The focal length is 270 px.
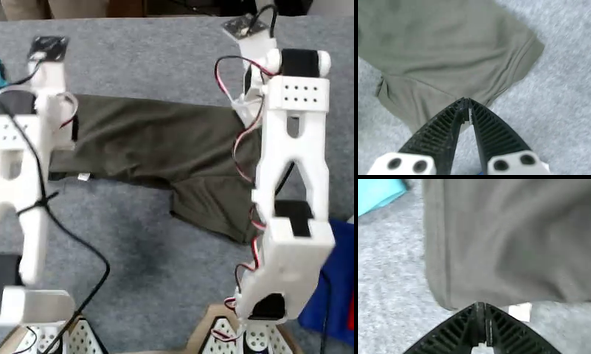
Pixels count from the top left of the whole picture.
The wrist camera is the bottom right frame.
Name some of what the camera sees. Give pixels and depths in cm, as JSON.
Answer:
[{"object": "small white tag", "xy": [519, 312], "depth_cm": 21.9}]

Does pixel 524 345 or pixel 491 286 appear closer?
pixel 524 345

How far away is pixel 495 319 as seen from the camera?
116mm

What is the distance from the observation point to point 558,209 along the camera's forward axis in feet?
0.678

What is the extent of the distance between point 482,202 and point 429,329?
4.36 inches

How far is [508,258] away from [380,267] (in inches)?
4.05

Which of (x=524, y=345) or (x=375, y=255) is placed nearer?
(x=524, y=345)

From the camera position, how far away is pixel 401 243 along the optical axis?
0.221 meters

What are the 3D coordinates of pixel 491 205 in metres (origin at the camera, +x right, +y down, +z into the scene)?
(0.014, -0.047, 0.211)

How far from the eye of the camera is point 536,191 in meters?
0.206

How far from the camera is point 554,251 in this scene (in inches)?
8.30

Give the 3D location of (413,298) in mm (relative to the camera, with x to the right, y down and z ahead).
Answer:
(-49, 26, 226)

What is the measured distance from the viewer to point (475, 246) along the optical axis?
0.216m

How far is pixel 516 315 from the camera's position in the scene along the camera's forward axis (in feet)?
0.719

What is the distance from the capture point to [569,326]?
21.6cm

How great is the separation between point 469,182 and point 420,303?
104 mm

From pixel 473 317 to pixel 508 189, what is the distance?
0.404 ft
